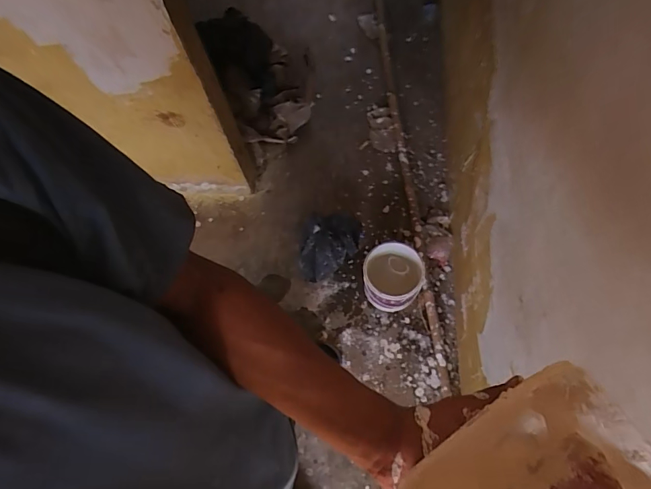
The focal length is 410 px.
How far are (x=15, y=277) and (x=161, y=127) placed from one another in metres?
1.160

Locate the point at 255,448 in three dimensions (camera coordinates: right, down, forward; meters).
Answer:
(-0.070, 0.203, 0.413)

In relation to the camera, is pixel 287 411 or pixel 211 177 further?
pixel 211 177

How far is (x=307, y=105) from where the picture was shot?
5.322ft

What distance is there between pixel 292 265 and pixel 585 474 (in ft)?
3.847

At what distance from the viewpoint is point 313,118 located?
5.348 feet

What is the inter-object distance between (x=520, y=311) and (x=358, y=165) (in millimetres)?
923

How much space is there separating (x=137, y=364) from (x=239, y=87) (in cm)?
140.9

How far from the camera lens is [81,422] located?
0.211 meters

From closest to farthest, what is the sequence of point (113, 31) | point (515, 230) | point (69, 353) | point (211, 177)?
point (69, 353) → point (515, 230) → point (113, 31) → point (211, 177)

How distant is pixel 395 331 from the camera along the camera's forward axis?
1.338 m

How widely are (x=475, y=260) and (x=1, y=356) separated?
108.7 cm

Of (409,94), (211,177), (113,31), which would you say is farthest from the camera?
(409,94)

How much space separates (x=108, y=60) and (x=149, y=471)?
3.459 feet

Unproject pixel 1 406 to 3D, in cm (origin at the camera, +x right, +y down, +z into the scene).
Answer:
(-13.7, 6.9, 17.7)

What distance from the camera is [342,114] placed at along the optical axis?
5.431ft

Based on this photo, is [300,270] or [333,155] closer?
[300,270]

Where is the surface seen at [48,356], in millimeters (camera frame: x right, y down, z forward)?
(-130, 53, 197)

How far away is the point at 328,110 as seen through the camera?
164.1 cm

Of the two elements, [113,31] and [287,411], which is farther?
[113,31]

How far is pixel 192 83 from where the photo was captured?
3.393ft

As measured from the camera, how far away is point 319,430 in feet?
1.183

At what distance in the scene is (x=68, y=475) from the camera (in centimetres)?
20.7
